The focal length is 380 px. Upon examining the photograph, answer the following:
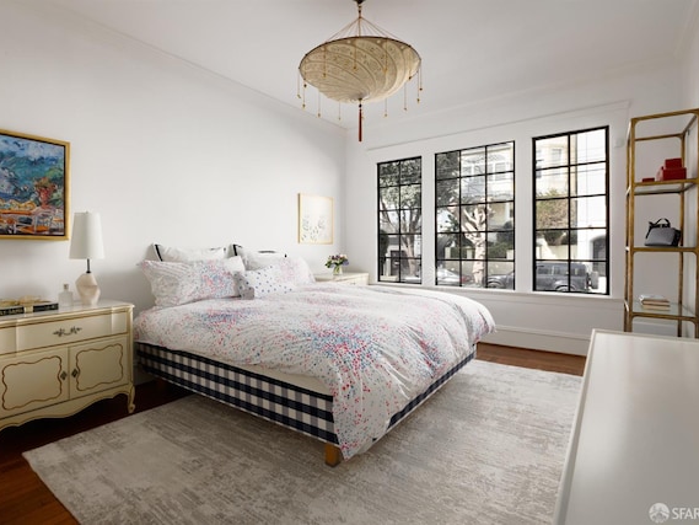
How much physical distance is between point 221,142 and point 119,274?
1682mm

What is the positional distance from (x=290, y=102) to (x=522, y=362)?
12.6 ft

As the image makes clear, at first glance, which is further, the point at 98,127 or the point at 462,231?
the point at 462,231

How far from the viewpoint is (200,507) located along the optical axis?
5.51 feet

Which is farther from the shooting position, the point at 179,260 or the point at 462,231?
the point at 462,231

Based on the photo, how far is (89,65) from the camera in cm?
293

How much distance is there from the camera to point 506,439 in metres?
2.30

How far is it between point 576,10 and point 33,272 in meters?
4.32

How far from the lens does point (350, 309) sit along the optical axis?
105 inches

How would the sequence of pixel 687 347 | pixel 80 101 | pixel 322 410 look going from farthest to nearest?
pixel 80 101
pixel 322 410
pixel 687 347

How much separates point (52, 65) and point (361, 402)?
10.4 ft

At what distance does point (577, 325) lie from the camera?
13.5 feet

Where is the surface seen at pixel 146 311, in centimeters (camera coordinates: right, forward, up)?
(-156, 292, -38)

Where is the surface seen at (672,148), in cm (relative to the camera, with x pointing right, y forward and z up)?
(297, 363, 105)

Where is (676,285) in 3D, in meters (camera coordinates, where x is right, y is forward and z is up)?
(2.99, 3.61, -0.21)

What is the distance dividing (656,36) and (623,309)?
2.41 metres

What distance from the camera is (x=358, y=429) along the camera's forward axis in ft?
5.86

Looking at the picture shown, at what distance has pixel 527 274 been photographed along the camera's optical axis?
4.43 meters

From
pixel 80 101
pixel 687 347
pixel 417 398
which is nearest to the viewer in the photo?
pixel 687 347

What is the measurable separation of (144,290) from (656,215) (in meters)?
4.73

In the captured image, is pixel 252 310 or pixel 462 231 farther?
pixel 462 231

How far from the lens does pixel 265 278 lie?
3.43 m

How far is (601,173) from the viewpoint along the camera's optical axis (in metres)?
4.07
